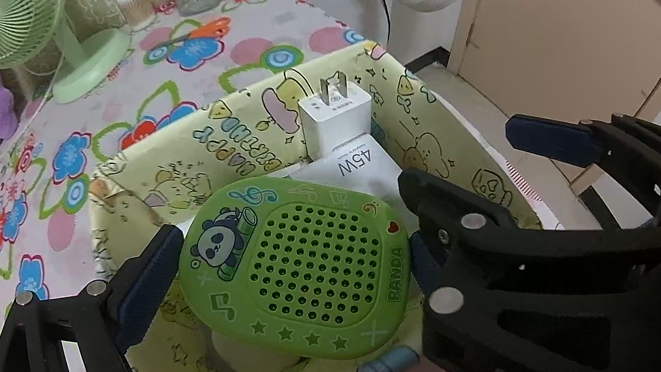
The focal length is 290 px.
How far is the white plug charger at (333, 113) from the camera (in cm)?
17.1
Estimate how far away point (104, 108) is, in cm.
32.5
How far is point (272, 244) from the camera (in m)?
0.106
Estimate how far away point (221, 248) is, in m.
0.104
